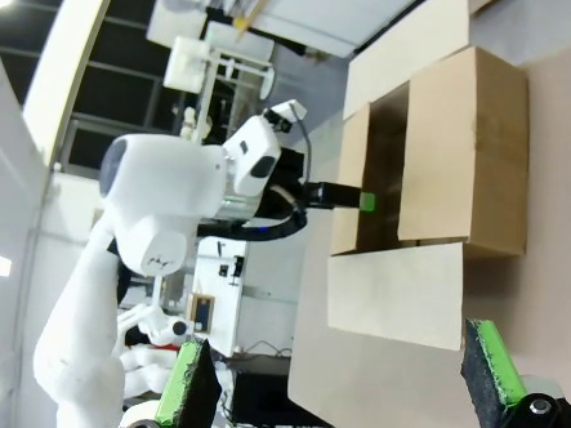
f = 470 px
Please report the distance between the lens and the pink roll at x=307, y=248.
Not in frame.
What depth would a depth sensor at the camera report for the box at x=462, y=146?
About 524 mm.
